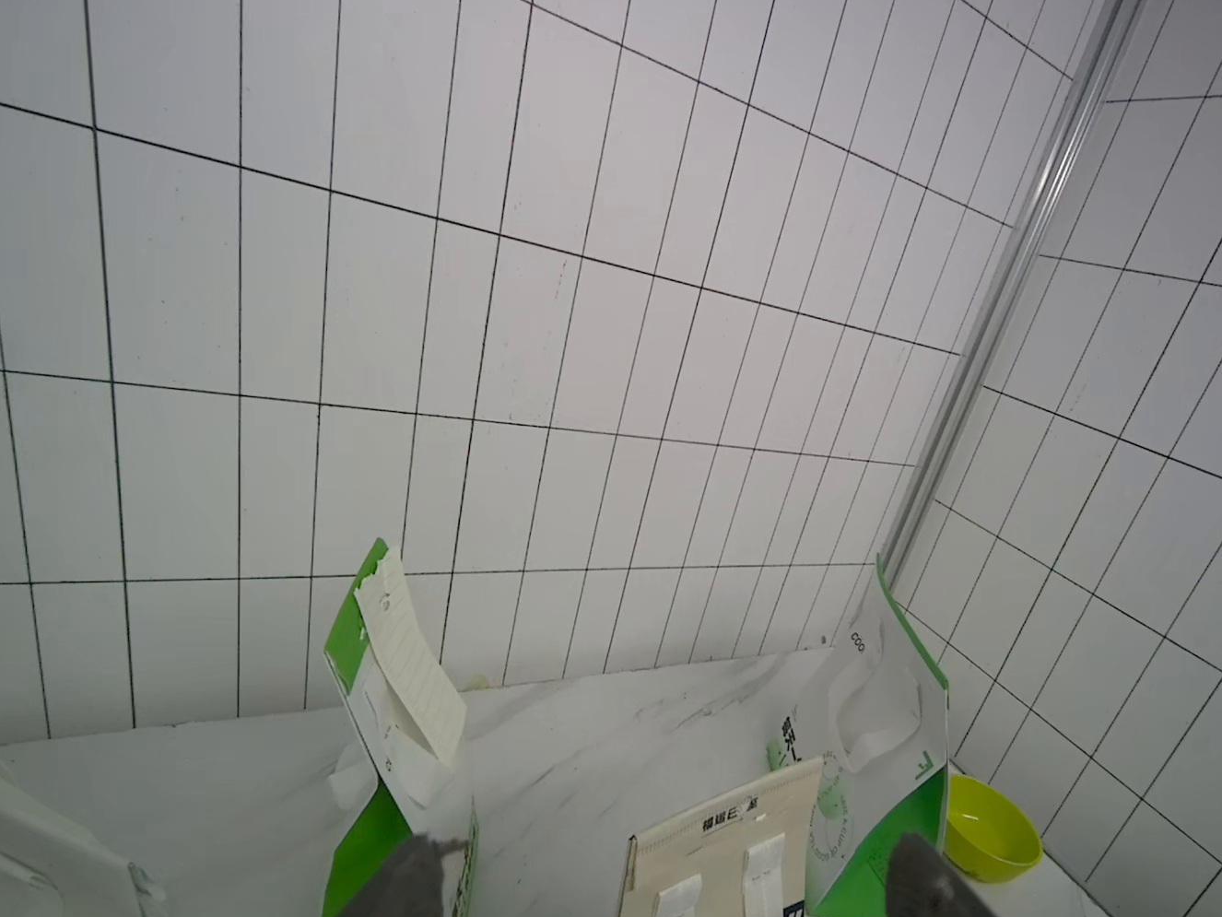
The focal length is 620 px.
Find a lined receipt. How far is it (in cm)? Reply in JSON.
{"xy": [412, 670], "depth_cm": 41.8}
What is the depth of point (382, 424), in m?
0.56
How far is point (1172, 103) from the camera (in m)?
0.68
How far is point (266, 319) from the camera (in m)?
0.49
